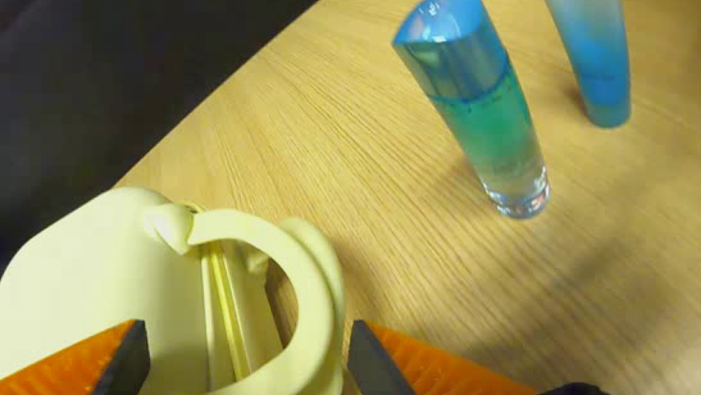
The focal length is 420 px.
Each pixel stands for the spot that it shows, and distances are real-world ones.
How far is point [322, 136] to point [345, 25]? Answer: My estimate is 22.7 centimetres.
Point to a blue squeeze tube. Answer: [586, 30]
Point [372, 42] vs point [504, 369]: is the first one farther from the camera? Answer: yes
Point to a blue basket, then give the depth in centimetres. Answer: I can't tell, because I don't see any blue basket.
